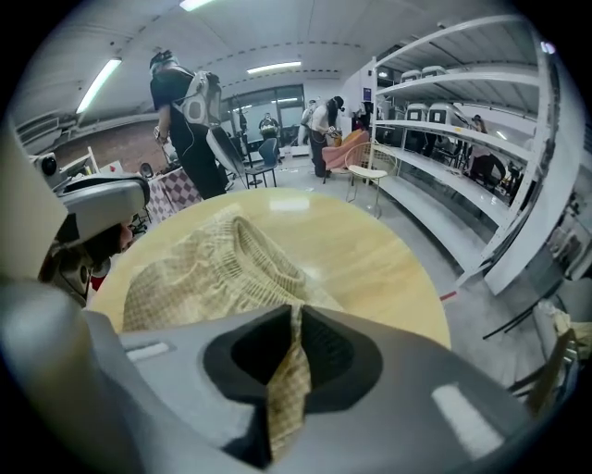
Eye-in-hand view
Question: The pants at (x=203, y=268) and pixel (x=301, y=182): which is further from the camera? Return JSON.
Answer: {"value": "pixel (x=301, y=182)"}

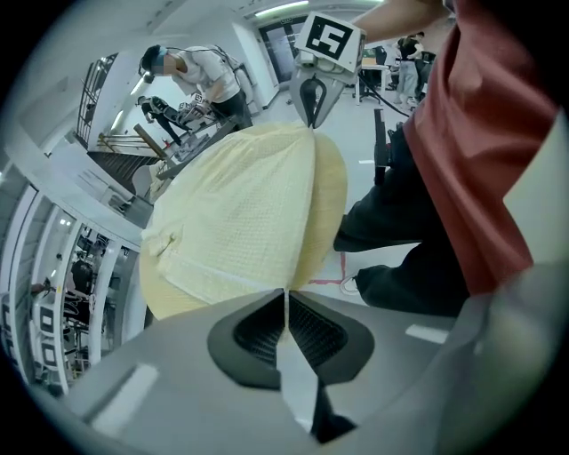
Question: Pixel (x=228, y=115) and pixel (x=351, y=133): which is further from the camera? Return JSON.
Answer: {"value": "pixel (x=351, y=133)"}

